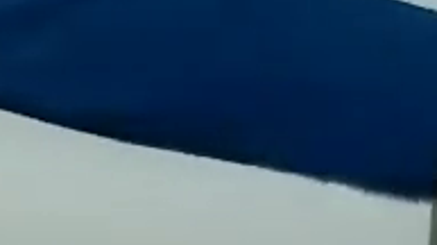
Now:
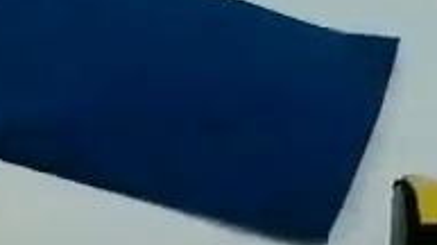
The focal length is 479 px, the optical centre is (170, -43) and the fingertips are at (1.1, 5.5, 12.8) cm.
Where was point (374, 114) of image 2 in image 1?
out of view
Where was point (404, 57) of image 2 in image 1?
out of view
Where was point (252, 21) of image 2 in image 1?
[346, 2]
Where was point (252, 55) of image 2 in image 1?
[351, 32]
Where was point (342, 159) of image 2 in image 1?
out of view
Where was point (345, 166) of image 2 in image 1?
out of view
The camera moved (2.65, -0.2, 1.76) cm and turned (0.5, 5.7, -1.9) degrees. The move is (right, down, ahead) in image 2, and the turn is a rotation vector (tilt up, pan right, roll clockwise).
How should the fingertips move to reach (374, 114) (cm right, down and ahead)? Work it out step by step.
Match in image 1: out of view, so can't triangulate
Depth by eye ≈ 16.9 cm
Right of the camera ≈ 8.0 cm
Down from the camera ≈ 6.1 cm
Offset = (right, down, depth) - fingertips = (8.0, 6.1, 16.9) - (1.1, 5.5, 12.8) = (6.9, 0.6, 4.1) cm
Between the fingers? no
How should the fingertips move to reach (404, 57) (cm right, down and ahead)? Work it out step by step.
Match in image 1: out of view, so can't triangulate
Depth by eye ≈ 18.8 cm
Right of the camera ≈ 10.2 cm
Down from the camera ≈ 4.3 cm
Offset = (right, down, depth) - fingertips = (10.2, 4.3, 18.8) - (1.1, 5.5, 12.8) = (9.1, -1.2, 6.0) cm
Between the fingers? no
